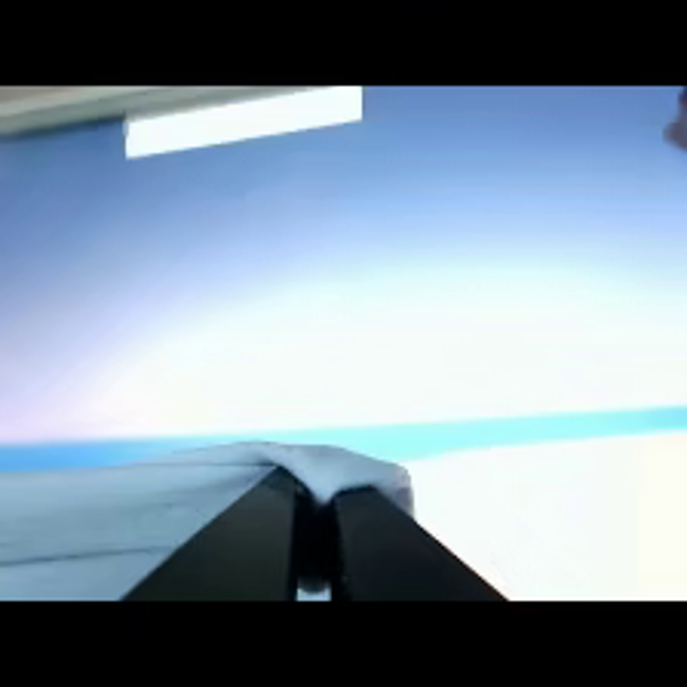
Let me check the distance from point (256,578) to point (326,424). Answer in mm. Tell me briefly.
Point (256,578) and point (326,424) are 547 mm apart.
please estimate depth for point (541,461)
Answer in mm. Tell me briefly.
Measured from the camera, point (541,461) is 622 mm away.
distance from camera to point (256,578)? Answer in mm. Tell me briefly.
The distance between the lens and point (256,578) is 109 mm.
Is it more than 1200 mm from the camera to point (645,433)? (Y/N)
N
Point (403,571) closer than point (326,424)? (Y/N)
Y
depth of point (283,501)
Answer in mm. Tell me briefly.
From where the picture was taken, point (283,501) is about 137 mm away.
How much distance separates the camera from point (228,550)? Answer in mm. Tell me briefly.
From where the picture was taken, point (228,550) is about 114 mm away.
